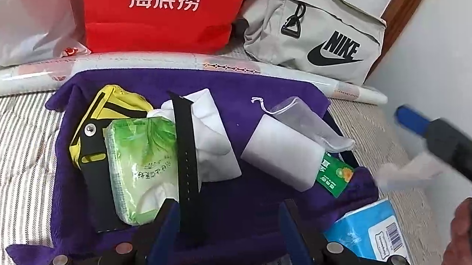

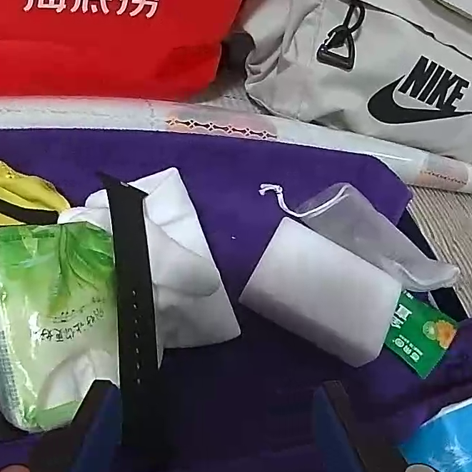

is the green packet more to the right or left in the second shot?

right

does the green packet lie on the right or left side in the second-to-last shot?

right

